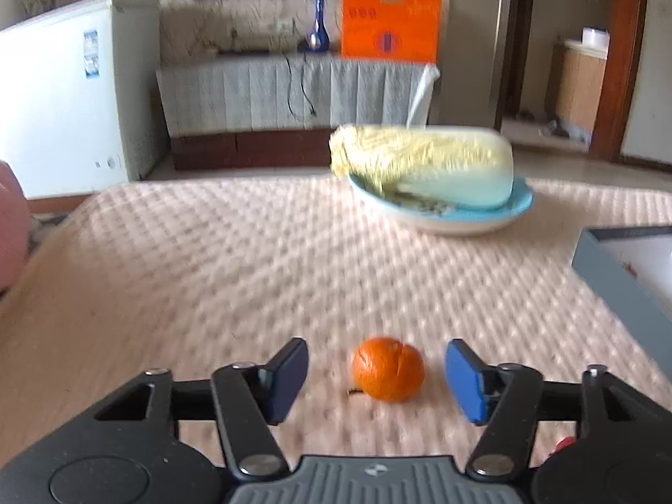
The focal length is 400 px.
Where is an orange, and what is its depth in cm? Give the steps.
Position in the image: (388, 369)
Opposite edges: (374, 399), (401, 341)
Size in pixels = √((401 - 374)² + (399 - 341)²) = 64 px
True size ≈ 3.6 cm
Depth = focal length × true size / size in pixels = 400 × 3.6 / 64 = 22.5 cm
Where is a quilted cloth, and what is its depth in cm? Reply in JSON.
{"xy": [220, 262], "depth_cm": 31.9}
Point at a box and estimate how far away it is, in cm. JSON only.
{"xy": [626, 283], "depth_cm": 27.1}
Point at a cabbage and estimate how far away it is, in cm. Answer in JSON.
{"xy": [420, 165], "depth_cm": 39.1}
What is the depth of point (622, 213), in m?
0.472
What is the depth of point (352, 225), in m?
0.386
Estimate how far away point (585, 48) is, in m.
2.600
